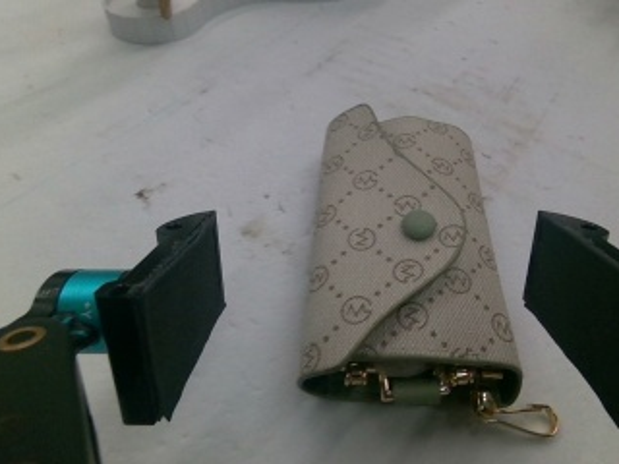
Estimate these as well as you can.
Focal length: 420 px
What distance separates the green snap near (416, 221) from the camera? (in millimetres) Roughly 128 mm
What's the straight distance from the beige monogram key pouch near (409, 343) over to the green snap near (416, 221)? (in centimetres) Roughly 3.7 cm
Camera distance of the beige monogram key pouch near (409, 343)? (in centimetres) Roughly 11.2 cm
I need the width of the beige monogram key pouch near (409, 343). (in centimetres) Roughly 5.7 cm
